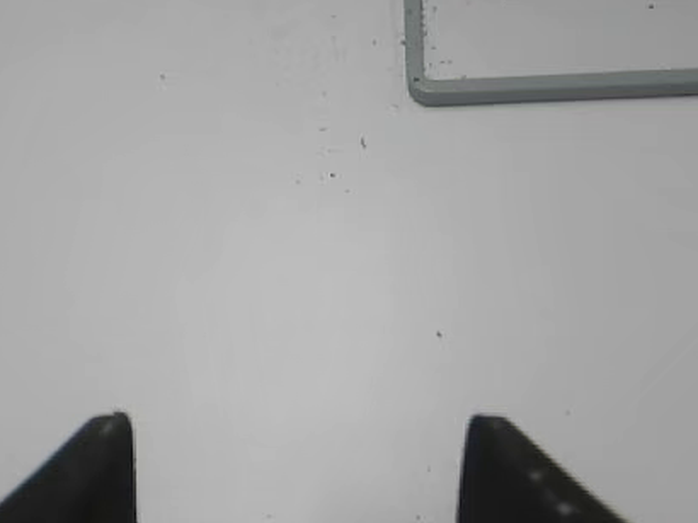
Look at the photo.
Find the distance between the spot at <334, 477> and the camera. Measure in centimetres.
33.6 centimetres
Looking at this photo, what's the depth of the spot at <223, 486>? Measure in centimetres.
33.6 centimetres
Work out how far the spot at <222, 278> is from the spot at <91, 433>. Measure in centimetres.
26.3 centimetres
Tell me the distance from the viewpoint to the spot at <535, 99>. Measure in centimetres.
39.2 centimetres
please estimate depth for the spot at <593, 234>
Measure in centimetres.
36.9 centimetres
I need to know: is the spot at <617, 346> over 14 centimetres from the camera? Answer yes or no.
yes
